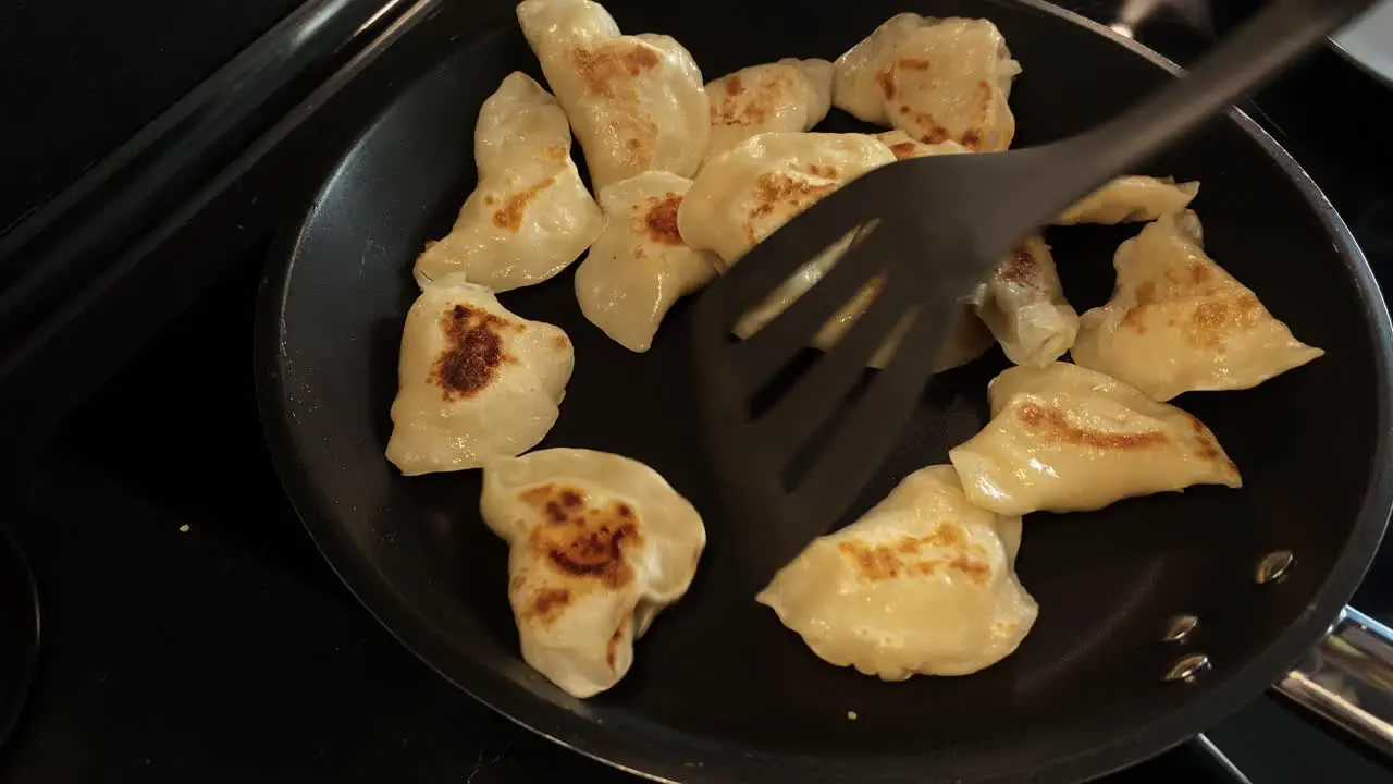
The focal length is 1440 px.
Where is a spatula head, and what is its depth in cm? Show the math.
Location: (831, 396)
Edges: (740, 547), (945, 158)
Apparent span = sqrt((945 - 740)^2 + (547 - 158)^2) = 440 px
Real span ≈ 10.2 cm
Depth = focal length * real span / apparent span = 1440 * 10.2 / 440 = 33.4 cm
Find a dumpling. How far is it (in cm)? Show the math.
Location: (1083, 444)
Edges: (949, 452), (1222, 450)
Apparent span = sqrt((1222 - 949)^2 + (452 - 450)^2) = 273 px
Real span ≈ 6.7 cm
Depth = focal length * real span / apparent span = 1440 * 6.7 / 273 = 35.3 cm
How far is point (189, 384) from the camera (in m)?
0.386
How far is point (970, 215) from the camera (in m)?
0.326
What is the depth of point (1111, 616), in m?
0.345
